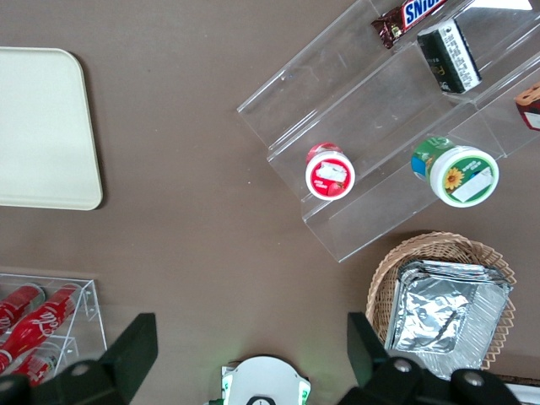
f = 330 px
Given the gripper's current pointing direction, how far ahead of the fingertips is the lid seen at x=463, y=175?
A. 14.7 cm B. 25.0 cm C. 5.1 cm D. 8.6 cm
A
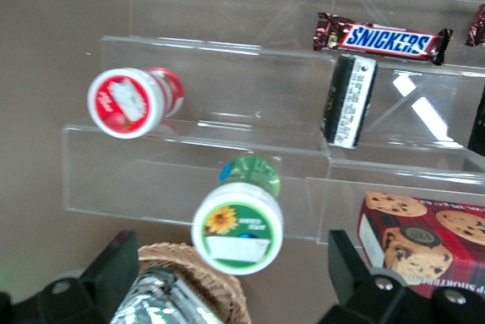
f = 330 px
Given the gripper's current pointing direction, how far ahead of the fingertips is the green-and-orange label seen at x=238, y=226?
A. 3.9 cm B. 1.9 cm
A
